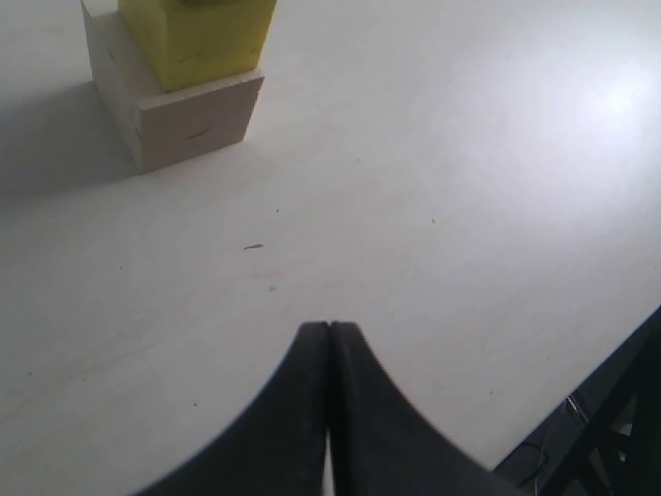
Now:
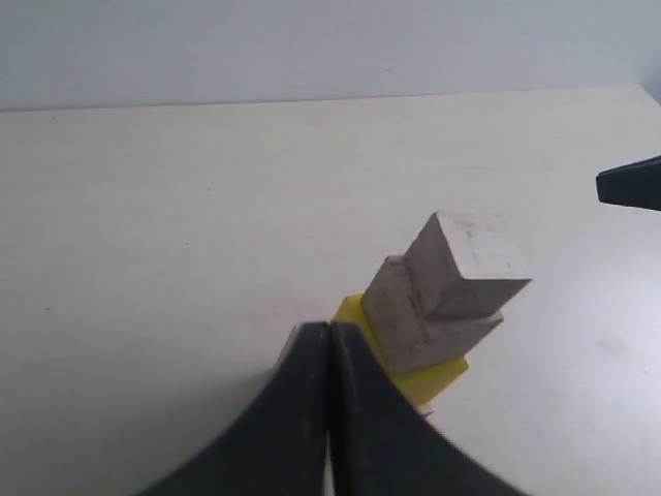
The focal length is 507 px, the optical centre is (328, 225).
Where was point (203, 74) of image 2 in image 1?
out of view
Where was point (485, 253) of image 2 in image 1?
out of view
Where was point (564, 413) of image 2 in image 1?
[424, 100]
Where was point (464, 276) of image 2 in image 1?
out of view
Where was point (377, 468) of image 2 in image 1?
on the gripper
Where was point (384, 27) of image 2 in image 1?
out of view
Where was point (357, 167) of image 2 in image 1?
out of view
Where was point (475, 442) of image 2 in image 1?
[333, 133]
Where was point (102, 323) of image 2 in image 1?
out of view
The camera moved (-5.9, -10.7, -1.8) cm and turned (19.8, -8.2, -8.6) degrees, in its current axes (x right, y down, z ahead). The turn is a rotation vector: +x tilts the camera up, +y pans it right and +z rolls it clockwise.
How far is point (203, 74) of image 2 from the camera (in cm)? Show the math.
Match in image 1: out of view, so can't triangulate
Depth by eye ~ 56.1 cm
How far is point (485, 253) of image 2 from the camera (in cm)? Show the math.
Match in image 1: out of view, so can't triangulate
Depth by eye ~ 24.1 cm
